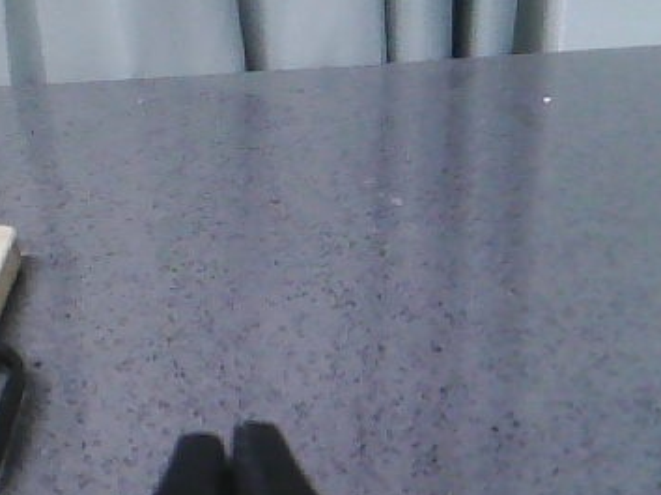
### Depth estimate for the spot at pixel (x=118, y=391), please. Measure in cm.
31.3 cm

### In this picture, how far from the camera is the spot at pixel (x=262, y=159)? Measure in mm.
530 mm

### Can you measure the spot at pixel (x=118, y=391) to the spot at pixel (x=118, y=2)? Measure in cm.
44.4 cm

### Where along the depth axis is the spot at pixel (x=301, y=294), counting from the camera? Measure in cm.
37.8 cm

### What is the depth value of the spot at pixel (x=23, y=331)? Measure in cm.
35.1 cm

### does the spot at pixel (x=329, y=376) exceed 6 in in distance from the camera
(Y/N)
Y

